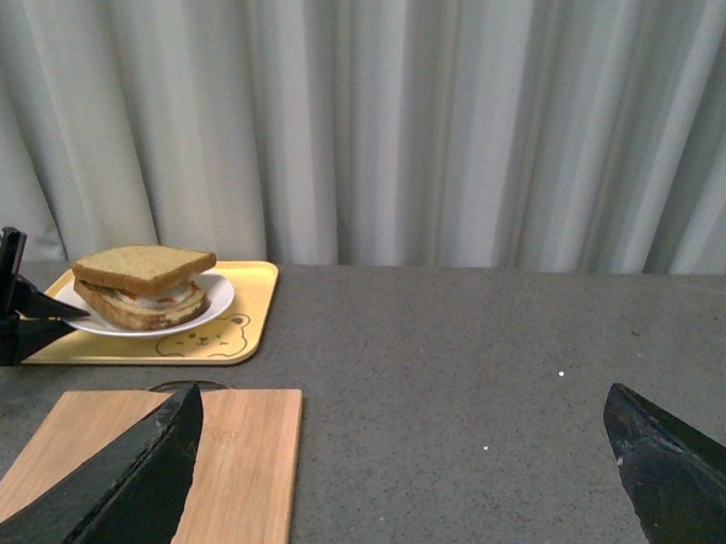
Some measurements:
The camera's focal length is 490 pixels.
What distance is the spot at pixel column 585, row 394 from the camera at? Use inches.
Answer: 19.7
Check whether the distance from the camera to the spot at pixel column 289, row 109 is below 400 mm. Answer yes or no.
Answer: No.
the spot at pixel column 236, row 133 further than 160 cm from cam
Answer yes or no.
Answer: No.
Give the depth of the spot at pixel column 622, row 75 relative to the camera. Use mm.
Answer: 618
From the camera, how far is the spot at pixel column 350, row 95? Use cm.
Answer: 67.7
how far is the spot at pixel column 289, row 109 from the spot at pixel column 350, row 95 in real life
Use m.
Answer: 0.089
